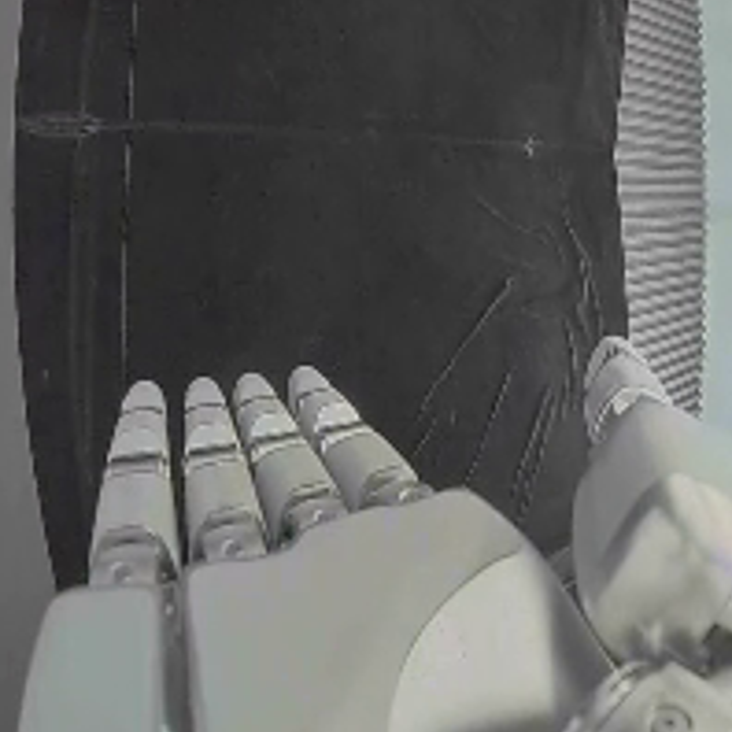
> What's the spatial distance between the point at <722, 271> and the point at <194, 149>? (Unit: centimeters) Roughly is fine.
Approximately 168 cm.
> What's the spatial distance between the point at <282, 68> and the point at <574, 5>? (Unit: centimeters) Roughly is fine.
Approximately 75 cm.
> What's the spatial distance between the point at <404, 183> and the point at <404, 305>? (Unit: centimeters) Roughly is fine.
Approximately 19 cm.
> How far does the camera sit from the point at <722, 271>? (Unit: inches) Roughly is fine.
Somewhere near 57 in.
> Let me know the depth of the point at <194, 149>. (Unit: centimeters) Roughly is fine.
Approximately 80 cm.
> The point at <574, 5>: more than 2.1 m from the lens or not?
no
